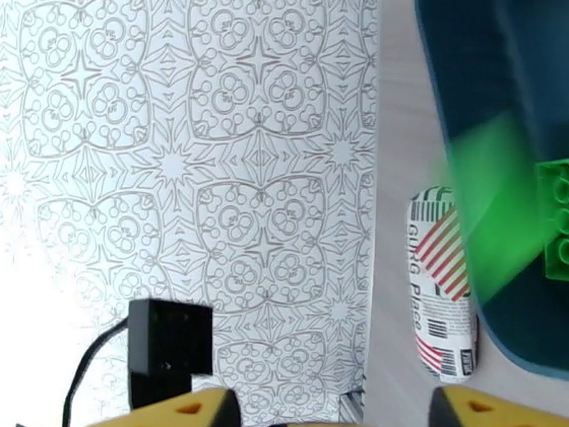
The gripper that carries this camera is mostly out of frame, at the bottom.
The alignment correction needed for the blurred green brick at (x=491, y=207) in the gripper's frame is 81 millimetres right and 25 millimetres down.
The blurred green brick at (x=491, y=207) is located 165 millimetres from the end effector's fingertips.
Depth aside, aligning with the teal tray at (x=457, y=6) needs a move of 70 millimetres right and 80 millimetres up.
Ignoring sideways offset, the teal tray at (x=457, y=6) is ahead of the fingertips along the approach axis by 208 millimetres.
